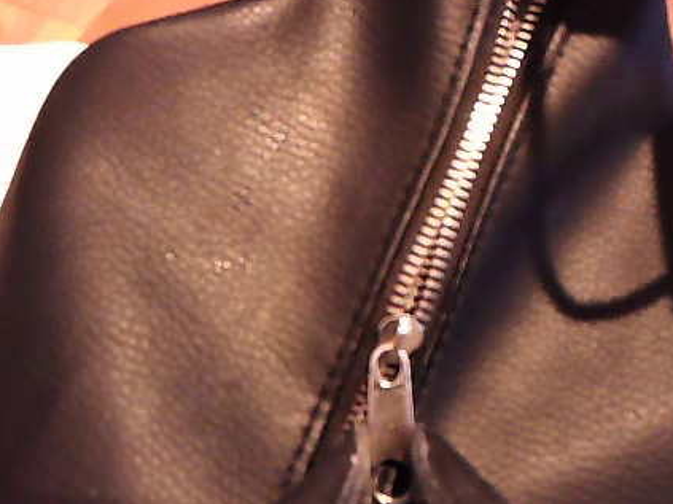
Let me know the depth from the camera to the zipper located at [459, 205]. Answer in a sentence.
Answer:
Seen from the camera, the zipper located at [459, 205] lies at a depth of 13.7 centimeters.
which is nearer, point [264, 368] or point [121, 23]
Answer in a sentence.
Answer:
Between point [264, 368] and point [121, 23], the lens is nearest to point [264, 368].
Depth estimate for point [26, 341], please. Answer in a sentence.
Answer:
The estimated depth of point [26, 341] from the camera is 13.9 centimeters.
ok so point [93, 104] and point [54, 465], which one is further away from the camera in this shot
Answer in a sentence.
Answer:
Of the pair point [93, 104] and point [54, 465], the one farther out is point [93, 104].
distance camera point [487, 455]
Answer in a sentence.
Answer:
Relative to the camera, point [487, 455] sits at a depth of 12.9 centimeters.
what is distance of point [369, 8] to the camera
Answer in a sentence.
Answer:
Looking through the camera, point [369, 8] is about 15.1 centimeters away.
